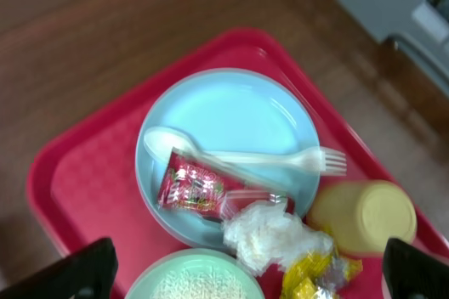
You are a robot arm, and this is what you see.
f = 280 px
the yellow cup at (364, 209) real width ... 6 cm
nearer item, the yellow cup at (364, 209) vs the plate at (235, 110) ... The yellow cup
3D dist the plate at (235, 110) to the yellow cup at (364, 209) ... 17 cm
